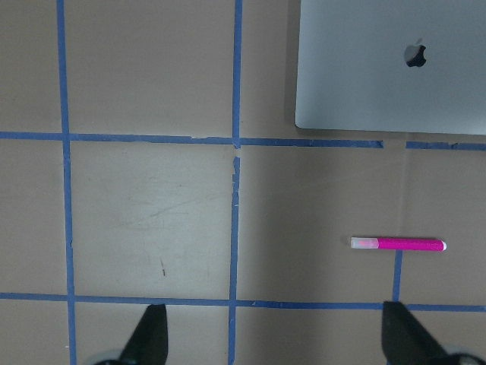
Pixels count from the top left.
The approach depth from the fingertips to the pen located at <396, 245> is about 33.9 centimeters.
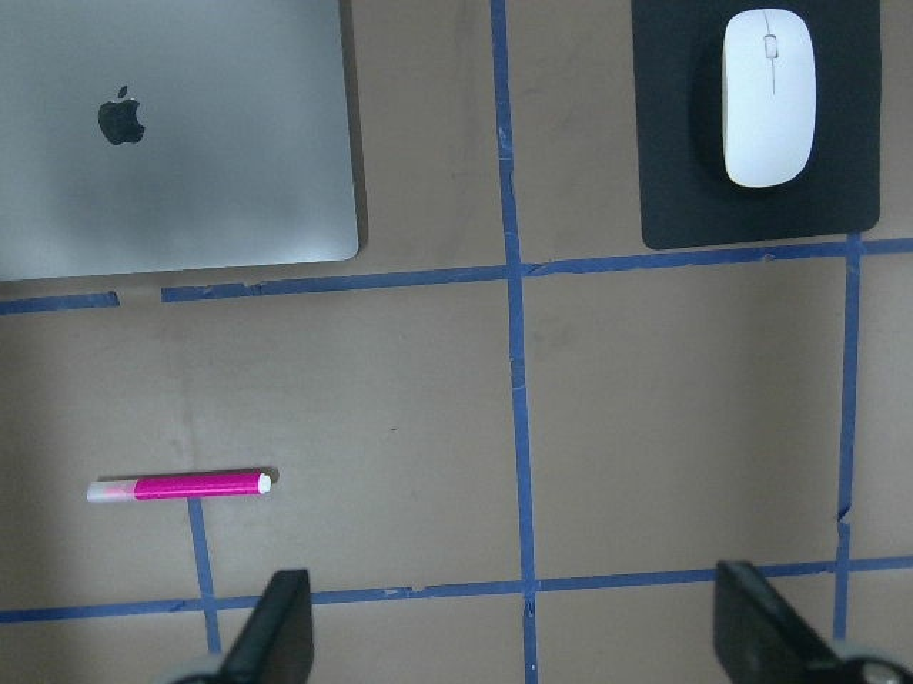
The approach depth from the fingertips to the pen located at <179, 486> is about 31.7 centimeters.
